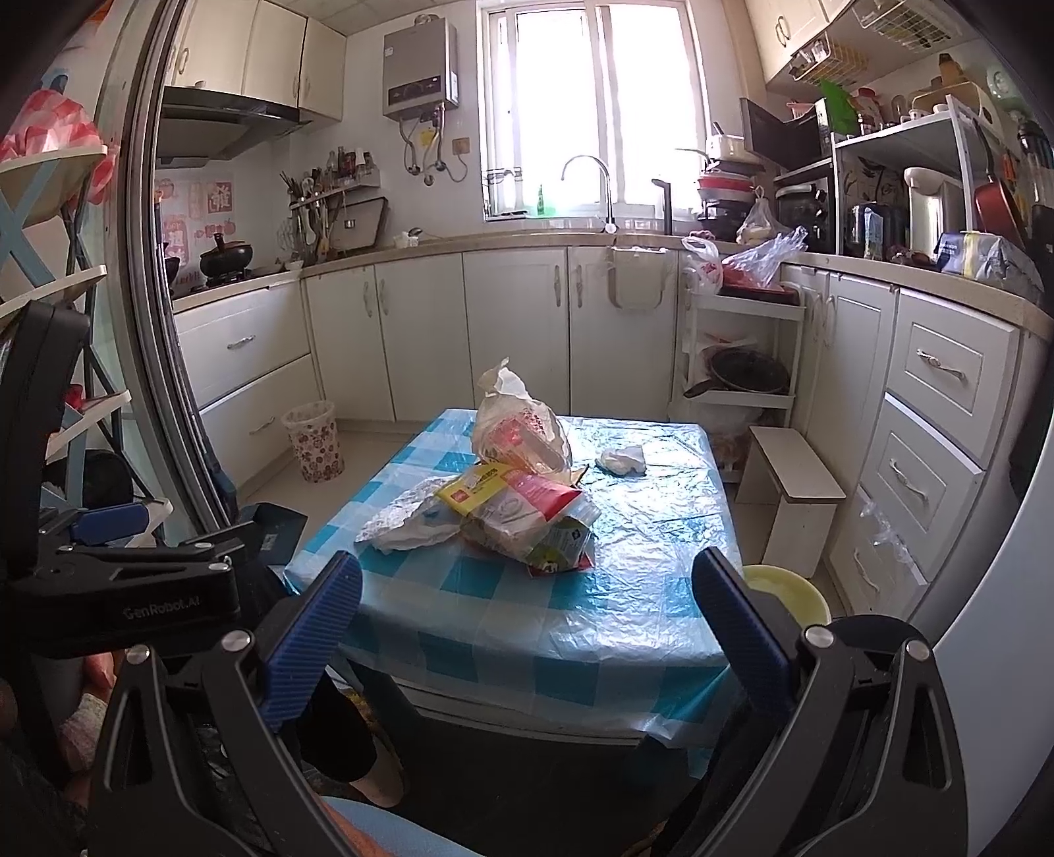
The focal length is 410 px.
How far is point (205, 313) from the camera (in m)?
0.974
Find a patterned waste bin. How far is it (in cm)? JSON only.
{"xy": [314, 440], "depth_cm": 130.3}
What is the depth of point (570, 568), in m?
0.376
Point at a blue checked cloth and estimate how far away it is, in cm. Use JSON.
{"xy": [593, 633], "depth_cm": 32.2}
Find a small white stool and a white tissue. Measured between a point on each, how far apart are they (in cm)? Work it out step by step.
Small white stool: at (794, 488), depth ~ 76.8 cm
White tissue: at (623, 459), depth ~ 57.9 cm
Offset in the image plane ~ 47.0 cm
Depth offset = 76.8 - 57.9 = 18.9 cm
Straight-line distance = sqrt(offset in the image plane**2 + depth offset**2) = sqrt(47.0**2 + 18.9**2) = 50.7 cm
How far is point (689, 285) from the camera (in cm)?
103.2
